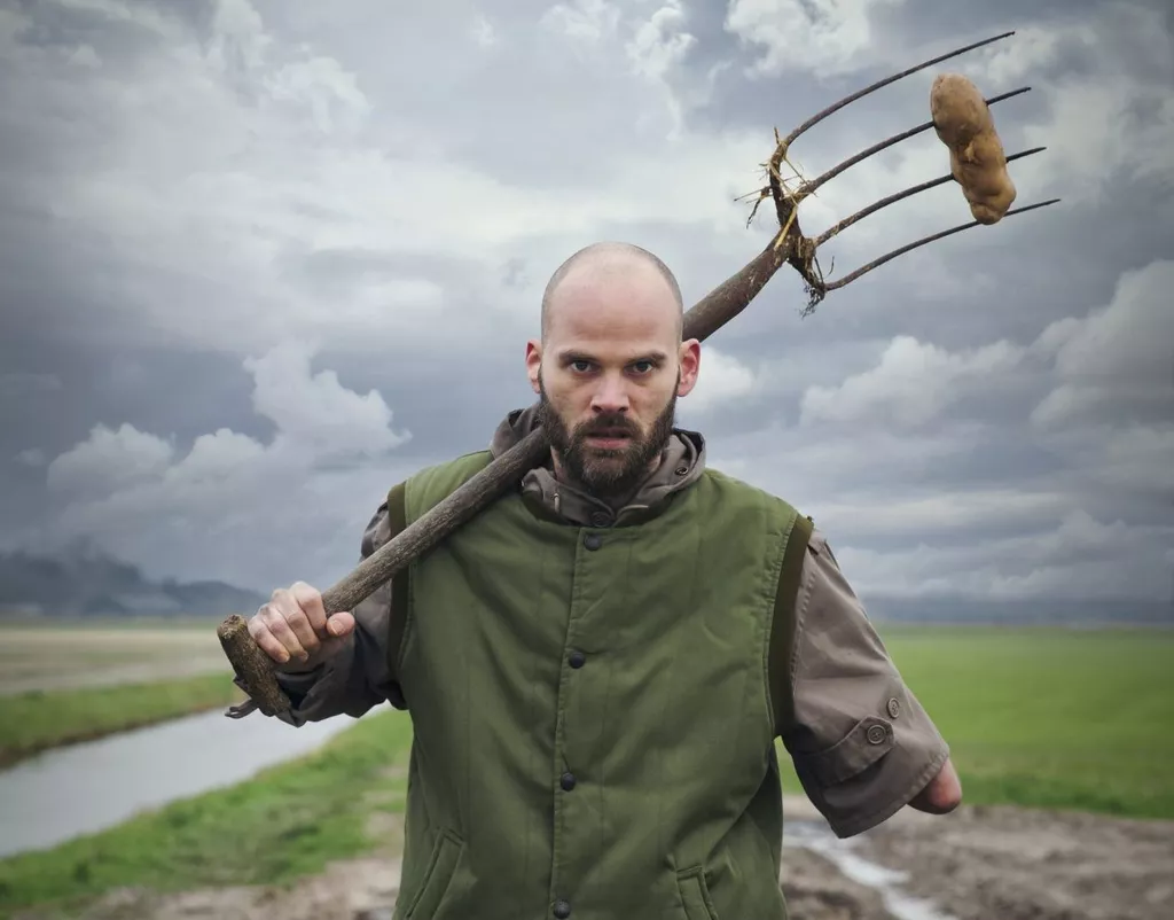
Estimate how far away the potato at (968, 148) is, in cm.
273.4
